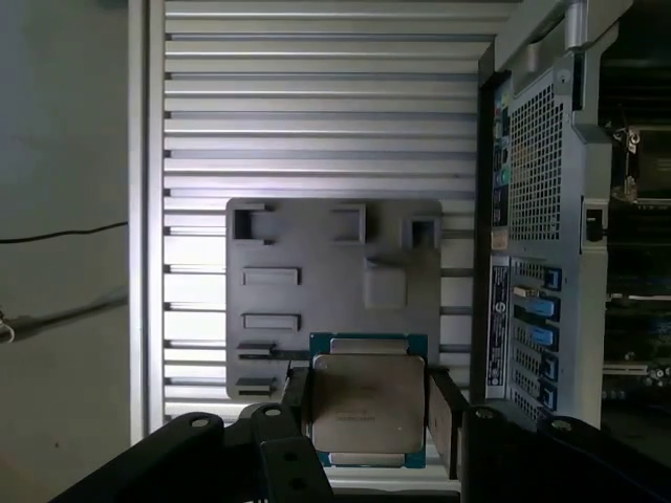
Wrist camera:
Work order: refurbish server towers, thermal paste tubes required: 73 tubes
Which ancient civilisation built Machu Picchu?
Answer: The Inca
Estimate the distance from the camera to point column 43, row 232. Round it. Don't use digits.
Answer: fifty-one inches
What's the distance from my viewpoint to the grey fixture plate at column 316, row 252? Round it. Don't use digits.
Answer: seventeen inches
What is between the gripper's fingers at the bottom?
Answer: A computer processor
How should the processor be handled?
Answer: Hold it by its edges and avoid touching the contacts underneath.
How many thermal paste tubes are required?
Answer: 73 tubes
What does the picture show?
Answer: A gripper holds a computer processor above a ridged metal surface with a grey plate on it, beside an open computer case.
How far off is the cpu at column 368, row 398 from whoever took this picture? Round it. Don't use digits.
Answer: six inches
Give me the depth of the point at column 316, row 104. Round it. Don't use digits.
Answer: seventeen inches
